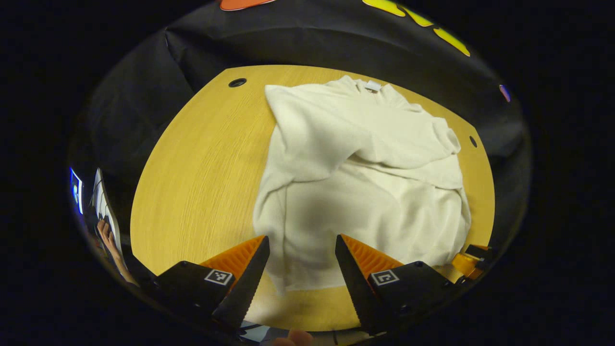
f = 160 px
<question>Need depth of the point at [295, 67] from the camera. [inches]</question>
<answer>Approximately 14.0 inches.</answer>
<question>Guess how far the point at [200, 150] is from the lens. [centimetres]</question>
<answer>Maybe 24.6 centimetres.</answer>
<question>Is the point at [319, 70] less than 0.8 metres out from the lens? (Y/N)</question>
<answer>Y</answer>
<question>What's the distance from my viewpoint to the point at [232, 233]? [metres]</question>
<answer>Estimated at 0.191 metres.</answer>
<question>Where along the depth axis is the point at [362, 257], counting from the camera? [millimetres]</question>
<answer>Its depth is about 94 millimetres.</answer>
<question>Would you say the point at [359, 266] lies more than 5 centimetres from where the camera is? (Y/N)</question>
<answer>Y</answer>
